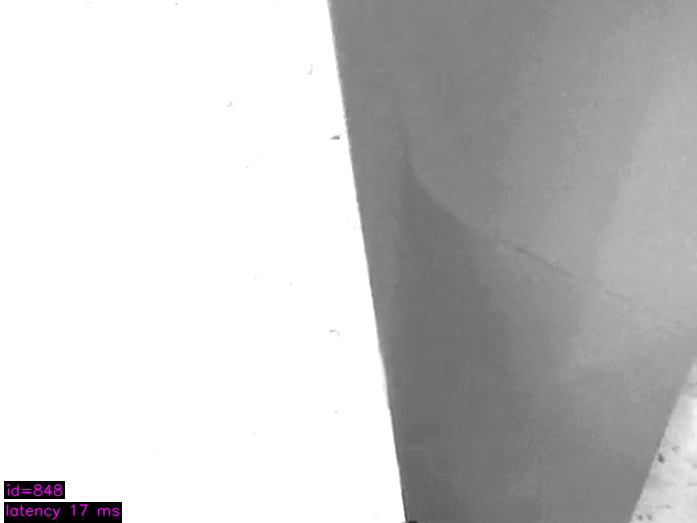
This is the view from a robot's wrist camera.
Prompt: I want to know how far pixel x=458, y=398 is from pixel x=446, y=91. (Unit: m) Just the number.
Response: 0.057

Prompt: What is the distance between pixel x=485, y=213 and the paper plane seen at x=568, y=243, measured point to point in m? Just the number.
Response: 0.016

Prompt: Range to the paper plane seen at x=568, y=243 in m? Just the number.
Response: 0.112

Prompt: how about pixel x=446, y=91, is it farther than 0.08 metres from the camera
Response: Yes.

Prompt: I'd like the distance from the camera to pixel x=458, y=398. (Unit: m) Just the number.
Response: 0.116

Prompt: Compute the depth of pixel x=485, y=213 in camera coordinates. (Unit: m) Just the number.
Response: 0.119

